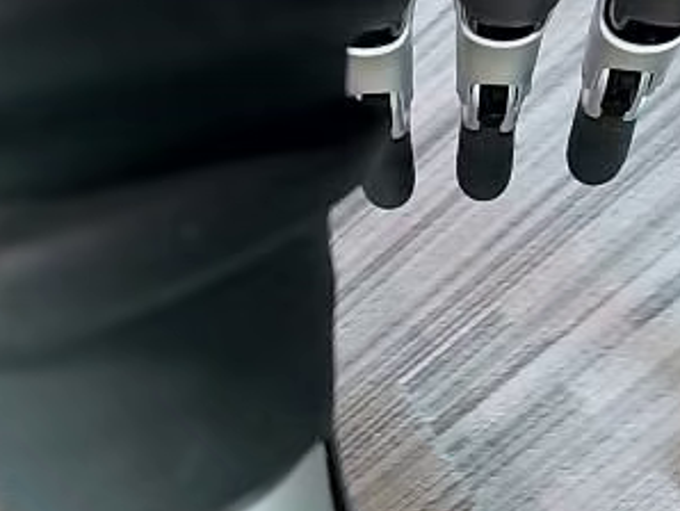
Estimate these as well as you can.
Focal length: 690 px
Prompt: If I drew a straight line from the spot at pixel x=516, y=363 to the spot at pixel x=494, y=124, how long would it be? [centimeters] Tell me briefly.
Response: Somewhere around 45 centimetres.

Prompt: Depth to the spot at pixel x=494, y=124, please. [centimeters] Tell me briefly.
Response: Looks like 17 centimetres.

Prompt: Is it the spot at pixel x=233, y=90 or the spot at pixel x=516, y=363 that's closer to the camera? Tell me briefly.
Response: The spot at pixel x=233, y=90, by the look of it.

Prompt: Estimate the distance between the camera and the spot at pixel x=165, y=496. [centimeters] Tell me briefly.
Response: That's 6 centimetres.

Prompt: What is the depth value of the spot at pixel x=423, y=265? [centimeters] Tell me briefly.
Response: Estimated at 64 centimetres.

